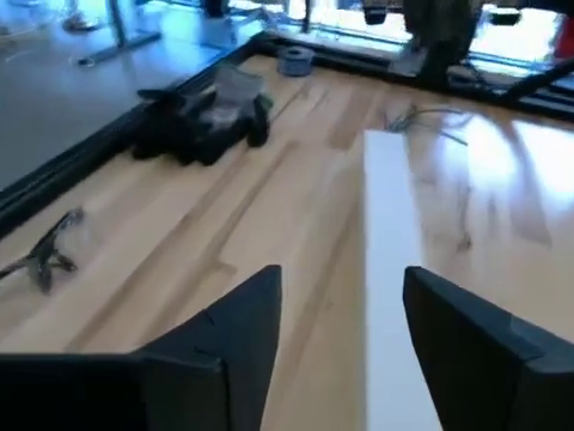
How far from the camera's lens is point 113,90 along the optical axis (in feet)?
9.522

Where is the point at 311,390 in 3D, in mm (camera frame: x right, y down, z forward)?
(19, 132, 289)

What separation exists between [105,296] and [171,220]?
107 millimetres

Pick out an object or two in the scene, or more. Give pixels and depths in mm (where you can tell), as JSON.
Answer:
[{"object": "strip", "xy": [389, 228], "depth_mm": 348}, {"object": "cables", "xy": [407, 120]}]

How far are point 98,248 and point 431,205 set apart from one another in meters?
0.369

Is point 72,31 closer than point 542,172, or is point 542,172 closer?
point 542,172

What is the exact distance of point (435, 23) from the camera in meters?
0.407

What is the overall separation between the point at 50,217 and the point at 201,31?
3.699 metres

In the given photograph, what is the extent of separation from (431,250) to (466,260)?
0.121 ft

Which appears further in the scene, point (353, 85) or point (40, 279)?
point (353, 85)

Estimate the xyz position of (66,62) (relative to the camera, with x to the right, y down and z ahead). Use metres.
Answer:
(-1.781, -1.233, 3.227)

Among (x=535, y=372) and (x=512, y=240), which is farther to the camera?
(x=512, y=240)

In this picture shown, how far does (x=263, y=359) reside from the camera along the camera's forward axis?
66 millimetres

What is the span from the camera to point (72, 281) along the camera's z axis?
0.366 m

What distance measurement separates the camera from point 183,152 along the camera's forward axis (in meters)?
0.507

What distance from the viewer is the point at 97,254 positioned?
1.285 ft

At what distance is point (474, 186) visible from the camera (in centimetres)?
48.6

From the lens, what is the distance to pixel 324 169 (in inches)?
19.87
